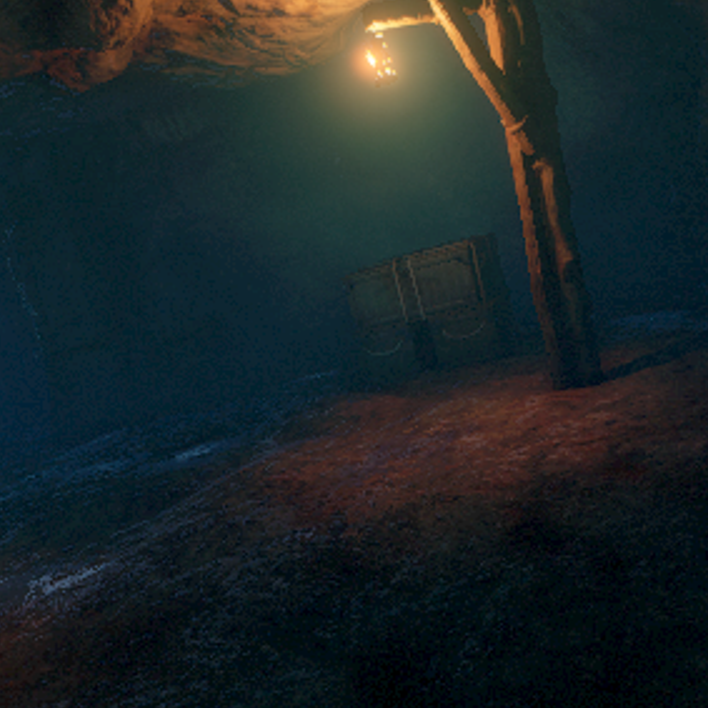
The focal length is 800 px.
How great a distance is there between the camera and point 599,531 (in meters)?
5.14

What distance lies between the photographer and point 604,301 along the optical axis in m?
14.3

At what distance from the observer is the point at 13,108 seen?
39.9 ft

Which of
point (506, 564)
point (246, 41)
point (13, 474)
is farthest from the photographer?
point (13, 474)

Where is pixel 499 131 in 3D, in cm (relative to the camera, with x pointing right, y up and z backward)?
(259, 381, -1519)

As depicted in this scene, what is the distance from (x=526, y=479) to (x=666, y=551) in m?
2.09

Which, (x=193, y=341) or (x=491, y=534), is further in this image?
(x=193, y=341)

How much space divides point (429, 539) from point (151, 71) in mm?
7948

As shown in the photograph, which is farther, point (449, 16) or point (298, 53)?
point (298, 53)

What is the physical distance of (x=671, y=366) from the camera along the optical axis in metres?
8.86

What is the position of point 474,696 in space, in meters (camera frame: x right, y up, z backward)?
(0.58, -1.67, -3.66)

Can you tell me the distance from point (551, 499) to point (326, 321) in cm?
993

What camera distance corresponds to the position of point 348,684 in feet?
13.3

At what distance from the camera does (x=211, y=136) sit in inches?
585

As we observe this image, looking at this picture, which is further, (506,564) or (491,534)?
(491,534)

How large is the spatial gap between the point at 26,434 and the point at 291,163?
30.0 feet

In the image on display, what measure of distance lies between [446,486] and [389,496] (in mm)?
502

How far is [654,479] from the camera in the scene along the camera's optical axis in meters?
5.95

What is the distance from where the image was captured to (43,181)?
47.7ft

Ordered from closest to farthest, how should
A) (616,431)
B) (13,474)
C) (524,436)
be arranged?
(616,431) < (524,436) < (13,474)

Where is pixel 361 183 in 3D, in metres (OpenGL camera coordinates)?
(0.14, 3.11, -16.17)

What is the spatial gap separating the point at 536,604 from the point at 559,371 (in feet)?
16.7

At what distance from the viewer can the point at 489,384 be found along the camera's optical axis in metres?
10.5
